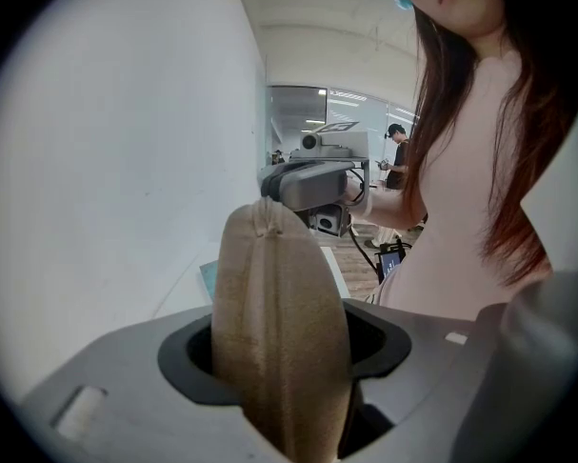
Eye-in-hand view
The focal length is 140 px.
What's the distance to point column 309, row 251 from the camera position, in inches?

approximately 3.2 inches

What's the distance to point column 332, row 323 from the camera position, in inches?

approximately 2.5 inches

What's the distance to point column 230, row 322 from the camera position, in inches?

approximately 2.4 inches

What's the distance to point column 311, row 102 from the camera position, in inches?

approximately 99.8 inches

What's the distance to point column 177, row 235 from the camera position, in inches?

approximately 18.2 inches

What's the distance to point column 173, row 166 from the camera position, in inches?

approximately 16.2 inches

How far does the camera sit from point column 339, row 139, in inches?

approximately 5.7 inches

